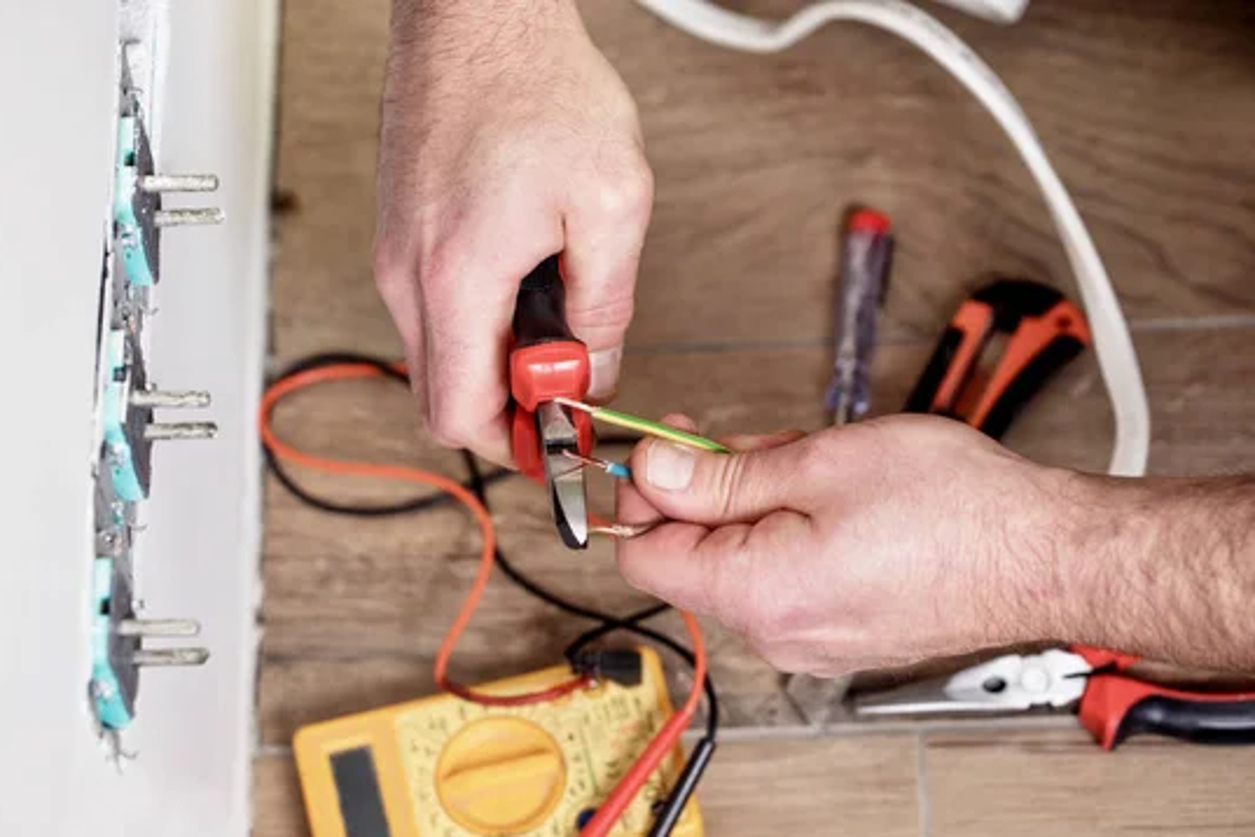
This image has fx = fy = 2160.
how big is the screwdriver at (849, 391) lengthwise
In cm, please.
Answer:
19 cm.
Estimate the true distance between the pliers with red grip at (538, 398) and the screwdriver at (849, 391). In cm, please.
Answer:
22 cm.
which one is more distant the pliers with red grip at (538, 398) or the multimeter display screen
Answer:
The multimeter display screen.
